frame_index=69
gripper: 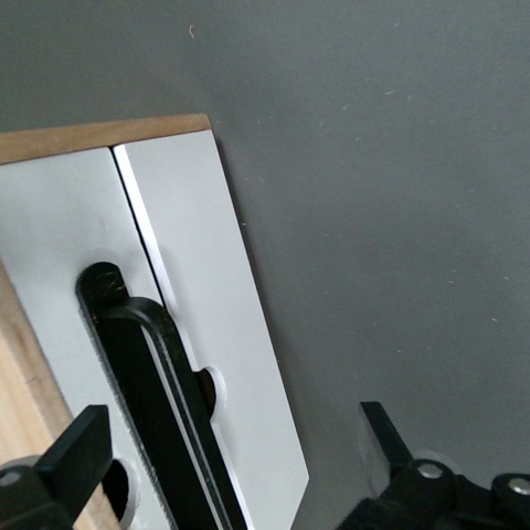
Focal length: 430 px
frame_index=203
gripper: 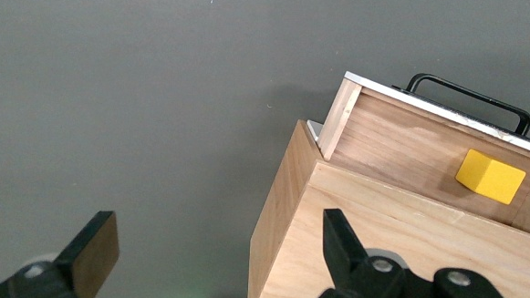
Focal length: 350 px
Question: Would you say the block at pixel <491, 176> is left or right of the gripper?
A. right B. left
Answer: A.

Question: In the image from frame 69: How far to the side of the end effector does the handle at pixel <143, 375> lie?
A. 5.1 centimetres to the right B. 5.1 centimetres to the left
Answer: B.

